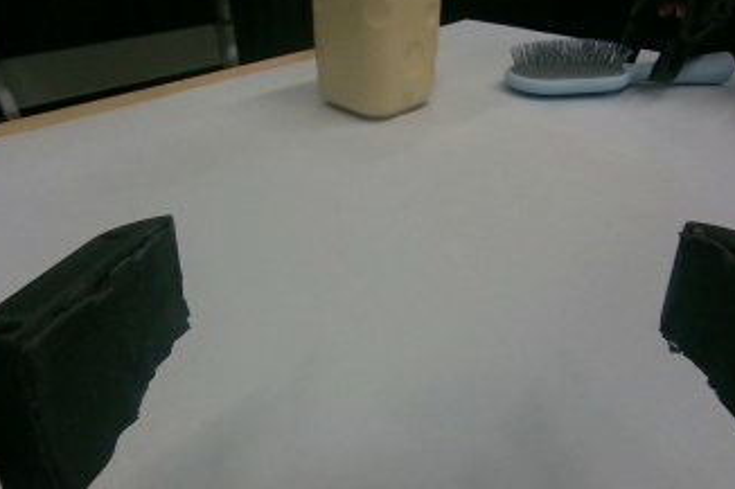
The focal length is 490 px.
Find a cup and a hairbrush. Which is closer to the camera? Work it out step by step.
Cup: pixel (377, 34), depth: about 36.8 cm
Hairbrush: pixel (576, 70), depth: about 45.4 cm
Compare the depths: 36.8 < 45.4
Closer to the camera: cup
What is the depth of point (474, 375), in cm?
18.9
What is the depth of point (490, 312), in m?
0.219
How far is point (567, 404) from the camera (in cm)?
17.8
